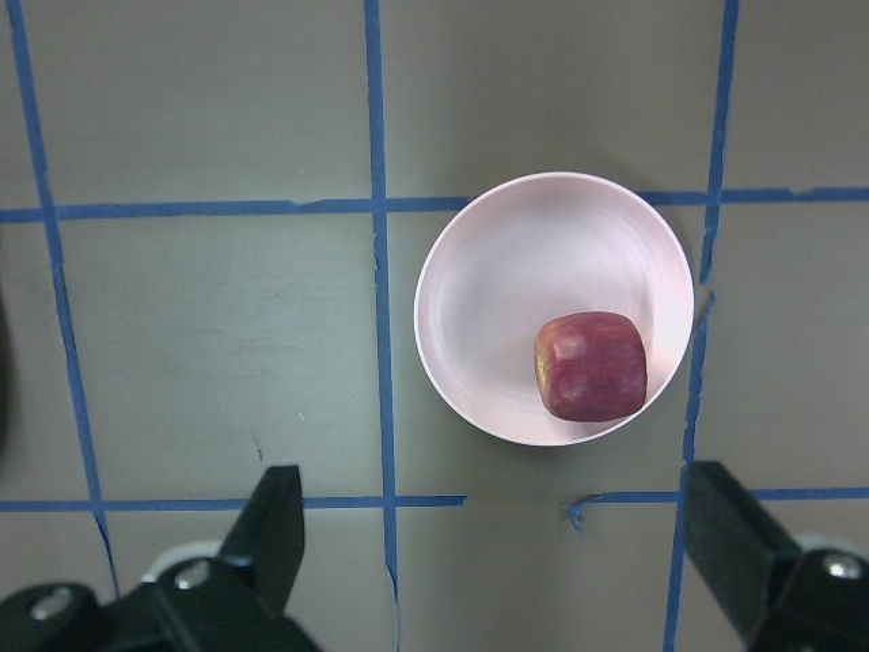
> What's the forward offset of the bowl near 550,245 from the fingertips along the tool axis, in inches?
12.2 in
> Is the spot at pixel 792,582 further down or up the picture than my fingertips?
down
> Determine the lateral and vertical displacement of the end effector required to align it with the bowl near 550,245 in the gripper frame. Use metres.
right 0.057 m, up 0.032 m
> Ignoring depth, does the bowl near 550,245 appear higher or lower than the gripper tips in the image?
higher
